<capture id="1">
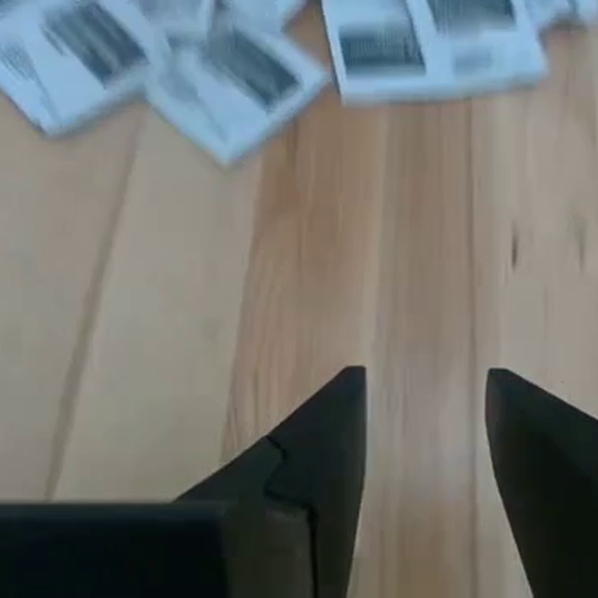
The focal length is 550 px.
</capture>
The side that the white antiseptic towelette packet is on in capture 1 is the left.
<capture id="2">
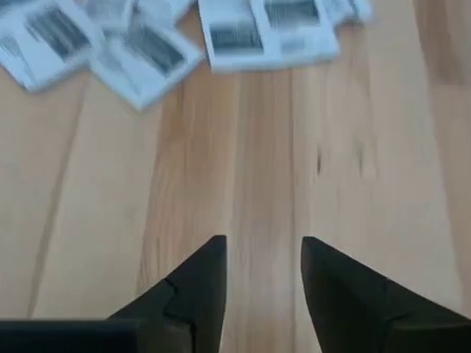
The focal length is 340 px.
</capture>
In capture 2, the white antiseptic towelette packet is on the left.
